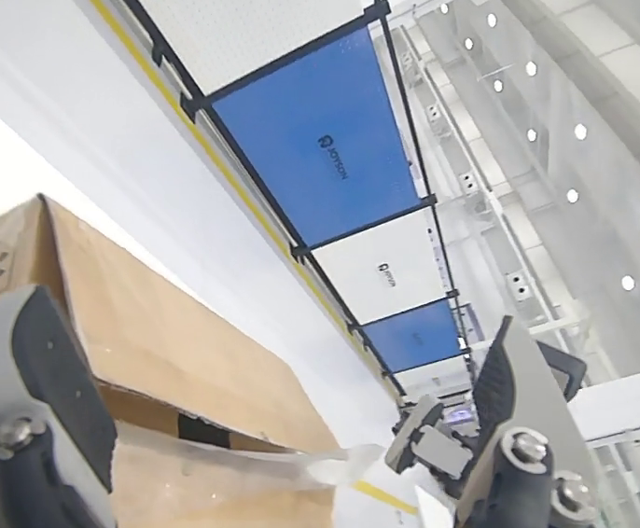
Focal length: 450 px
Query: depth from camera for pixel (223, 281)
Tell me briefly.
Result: Looks like 220 cm.
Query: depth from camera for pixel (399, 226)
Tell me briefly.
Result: Looks like 347 cm.
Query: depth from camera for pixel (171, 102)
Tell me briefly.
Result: Looks like 229 cm.
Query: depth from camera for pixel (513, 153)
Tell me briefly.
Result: Looks like 641 cm.
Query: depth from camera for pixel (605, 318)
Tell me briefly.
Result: Looks like 563 cm.
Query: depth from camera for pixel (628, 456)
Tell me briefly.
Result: Looks like 554 cm.
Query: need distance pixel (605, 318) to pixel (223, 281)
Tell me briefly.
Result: Roughly 526 cm in a straight line.
